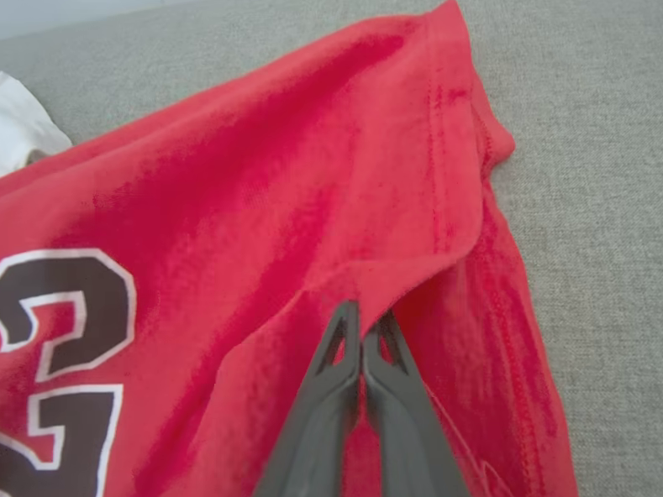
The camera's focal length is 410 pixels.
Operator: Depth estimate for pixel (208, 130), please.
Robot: 182mm
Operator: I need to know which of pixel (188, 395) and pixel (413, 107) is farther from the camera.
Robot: pixel (413, 107)
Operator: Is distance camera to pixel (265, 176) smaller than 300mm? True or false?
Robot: true
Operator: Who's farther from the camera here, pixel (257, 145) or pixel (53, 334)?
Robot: pixel (257, 145)
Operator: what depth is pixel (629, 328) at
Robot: 126mm
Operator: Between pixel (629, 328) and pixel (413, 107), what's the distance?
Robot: 123mm
